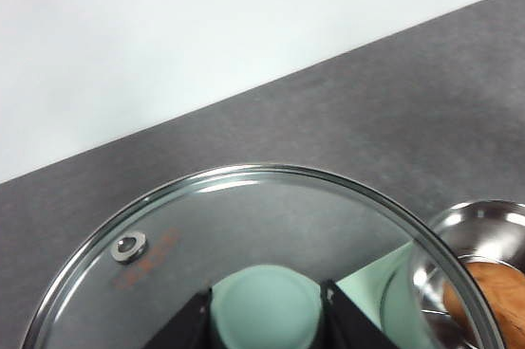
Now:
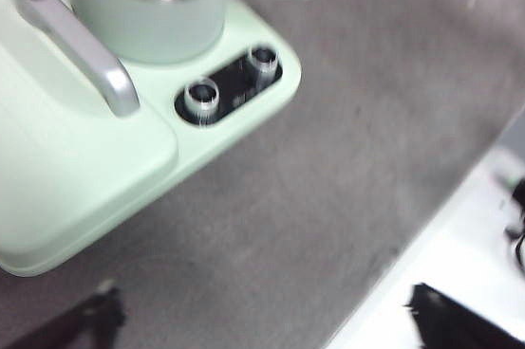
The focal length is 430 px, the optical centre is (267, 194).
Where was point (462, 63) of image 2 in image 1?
out of view
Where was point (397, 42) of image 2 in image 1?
out of view
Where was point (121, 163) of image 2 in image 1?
out of view
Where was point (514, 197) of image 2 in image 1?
out of view
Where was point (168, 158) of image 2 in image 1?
out of view
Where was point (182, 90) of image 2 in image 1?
out of view
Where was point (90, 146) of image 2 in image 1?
out of view
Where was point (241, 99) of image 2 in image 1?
out of view
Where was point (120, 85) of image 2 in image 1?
out of view
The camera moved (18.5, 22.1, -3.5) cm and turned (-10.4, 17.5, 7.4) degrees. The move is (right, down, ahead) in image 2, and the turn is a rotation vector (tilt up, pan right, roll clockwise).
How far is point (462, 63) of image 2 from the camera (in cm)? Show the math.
Same point in image 1: out of view, so can't triangulate
Depth by eye ≈ 63.2 cm
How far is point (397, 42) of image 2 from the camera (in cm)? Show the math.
Same point in image 1: out of view, so can't triangulate
Depth by eye ≈ 62.1 cm
